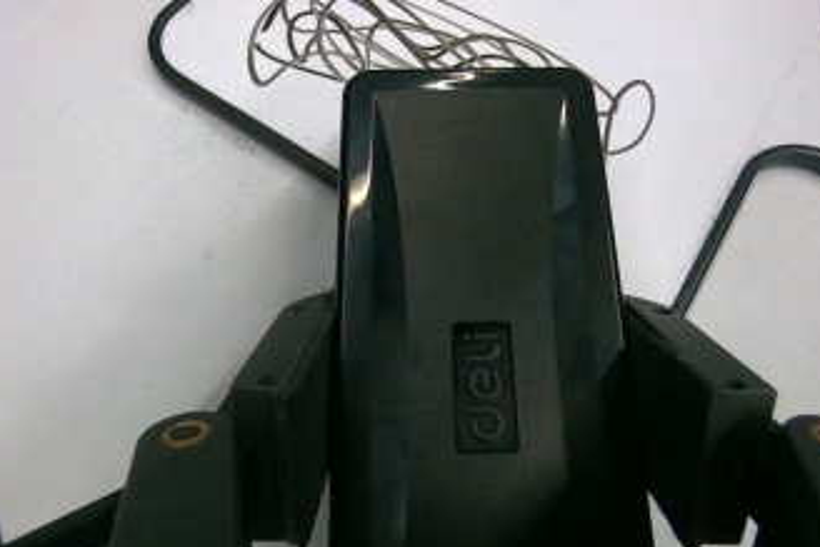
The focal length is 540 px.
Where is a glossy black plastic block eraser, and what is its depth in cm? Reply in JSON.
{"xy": [491, 508], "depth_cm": 7.2}
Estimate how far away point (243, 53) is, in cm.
15.2
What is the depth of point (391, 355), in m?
0.078
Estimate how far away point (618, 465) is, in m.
0.075
